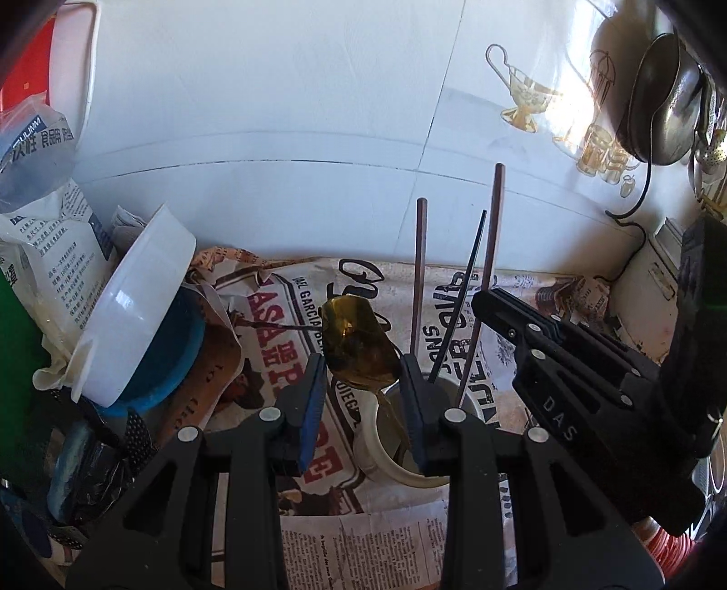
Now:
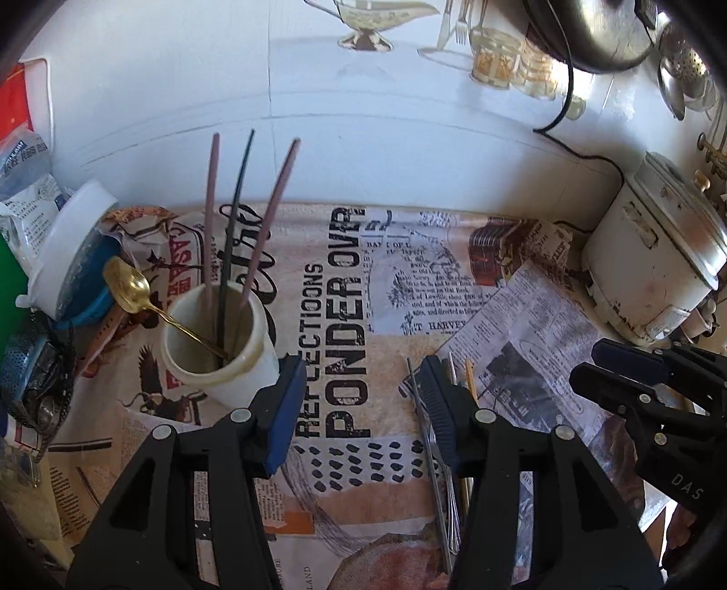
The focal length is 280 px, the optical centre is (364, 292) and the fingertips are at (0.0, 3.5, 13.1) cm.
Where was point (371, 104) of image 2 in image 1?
[506, 178]
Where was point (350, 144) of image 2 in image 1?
[477, 211]
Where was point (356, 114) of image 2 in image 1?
[492, 185]
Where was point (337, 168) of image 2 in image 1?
[459, 232]
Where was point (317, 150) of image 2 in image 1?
[448, 213]
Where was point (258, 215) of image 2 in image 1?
[381, 273]
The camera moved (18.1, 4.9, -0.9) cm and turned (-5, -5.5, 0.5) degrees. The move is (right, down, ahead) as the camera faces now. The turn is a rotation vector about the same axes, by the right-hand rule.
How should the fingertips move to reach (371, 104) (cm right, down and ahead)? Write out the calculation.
Match in image 1: (506, 178)
Lens distortion: too large to triangulate
Depth: about 25.4 cm
Right of the camera: about 0.8 cm
Down from the camera: about -20.5 cm
Offset = (right, down, depth) - fingertips = (0.8, -20.5, 25.4) - (0.0, 3.5, 13.1) = (0.8, -24.0, 12.3) cm
Between the fingers? no
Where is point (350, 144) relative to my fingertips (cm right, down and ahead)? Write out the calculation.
Match in image 1: (477, 211)
Lens distortion: too large to triangulate
Depth: about 29.3 cm
Right of the camera: about -1.6 cm
Down from the camera: about -17.3 cm
Offset = (right, down, depth) - fingertips = (-1.6, -17.3, 29.3) - (0.0, 3.5, 13.1) = (-1.6, -20.8, 16.2) cm
Between the fingers? no
